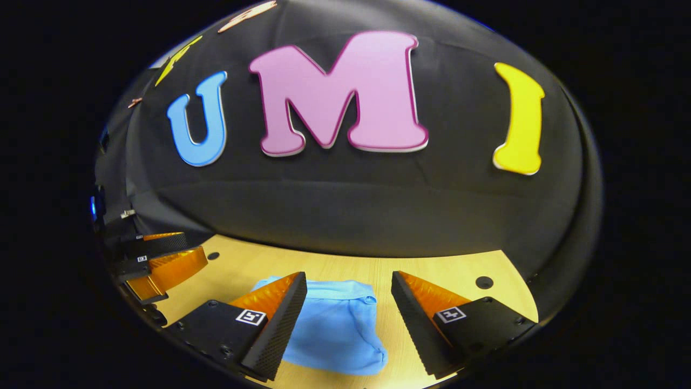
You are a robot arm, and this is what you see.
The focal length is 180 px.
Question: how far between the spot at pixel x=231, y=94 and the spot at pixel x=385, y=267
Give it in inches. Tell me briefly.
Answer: Straight-line distance, the spot at pixel x=231, y=94 to the spot at pixel x=385, y=267: 24.2 inches.

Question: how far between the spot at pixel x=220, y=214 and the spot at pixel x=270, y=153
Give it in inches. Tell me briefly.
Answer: Straight-line distance, the spot at pixel x=220, y=214 to the spot at pixel x=270, y=153: 14.1 inches.

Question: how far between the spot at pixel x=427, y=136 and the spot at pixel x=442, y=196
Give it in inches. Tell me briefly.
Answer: Straight-line distance, the spot at pixel x=427, y=136 to the spot at pixel x=442, y=196: 5.5 inches.

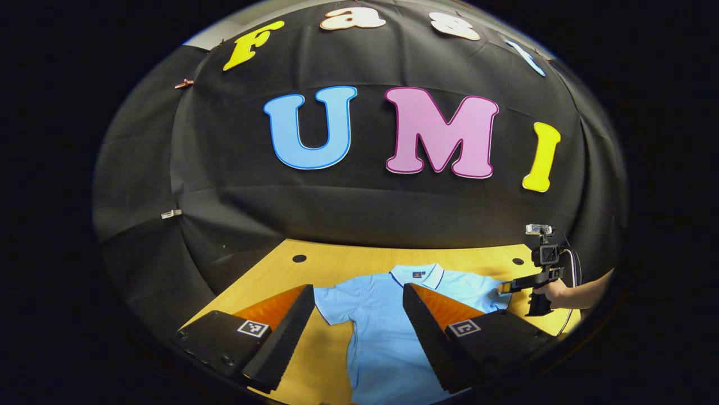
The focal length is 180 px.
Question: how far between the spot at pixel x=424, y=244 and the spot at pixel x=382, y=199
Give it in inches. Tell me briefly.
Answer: Straight-line distance, the spot at pixel x=424, y=244 to the spot at pixel x=382, y=199: 10.3 inches.

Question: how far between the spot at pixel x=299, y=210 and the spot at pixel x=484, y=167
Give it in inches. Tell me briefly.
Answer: Straight-line distance, the spot at pixel x=299, y=210 to the spot at pixel x=484, y=167: 25.1 inches.

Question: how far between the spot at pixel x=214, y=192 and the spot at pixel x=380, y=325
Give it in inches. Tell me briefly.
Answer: Straight-line distance, the spot at pixel x=214, y=192 to the spot at pixel x=380, y=325: 31.0 inches.

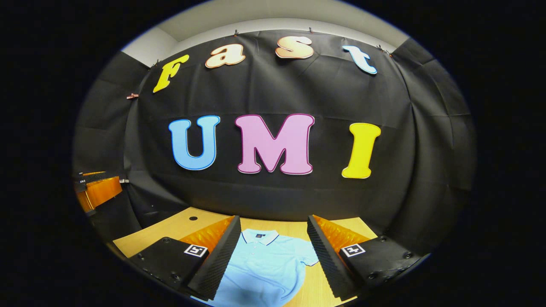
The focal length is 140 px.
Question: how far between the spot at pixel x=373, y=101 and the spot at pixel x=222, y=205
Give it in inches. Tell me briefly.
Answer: Straight-line distance, the spot at pixel x=373, y=101 to the spot at pixel x=222, y=205: 41.5 inches.

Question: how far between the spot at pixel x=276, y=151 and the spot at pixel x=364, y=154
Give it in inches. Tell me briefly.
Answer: Straight-line distance, the spot at pixel x=276, y=151 to the spot at pixel x=364, y=154: 16.9 inches.

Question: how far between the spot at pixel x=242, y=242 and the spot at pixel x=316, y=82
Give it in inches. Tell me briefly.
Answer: Straight-line distance, the spot at pixel x=242, y=242 to the spot at pixel x=316, y=82: 34.5 inches.

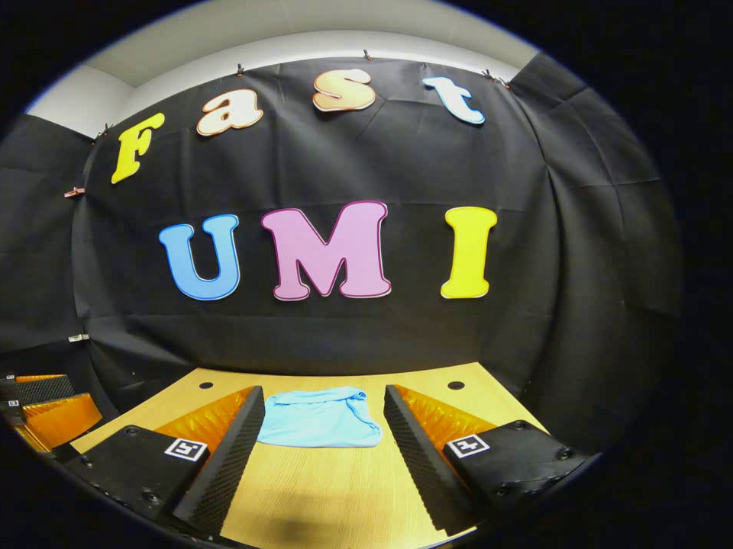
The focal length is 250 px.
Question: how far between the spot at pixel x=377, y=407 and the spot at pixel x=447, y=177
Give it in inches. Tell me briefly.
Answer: Straight-line distance, the spot at pixel x=377, y=407 to the spot at pixel x=447, y=177: 30.4 inches.

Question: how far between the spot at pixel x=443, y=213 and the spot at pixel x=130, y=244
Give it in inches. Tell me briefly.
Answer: Straight-line distance, the spot at pixel x=443, y=213 to the spot at pixel x=130, y=244: 40.9 inches.

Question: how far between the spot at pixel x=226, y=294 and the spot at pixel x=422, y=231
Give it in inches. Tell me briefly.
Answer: Straight-line distance, the spot at pixel x=226, y=294 to the spot at pixel x=422, y=231: 25.3 inches.

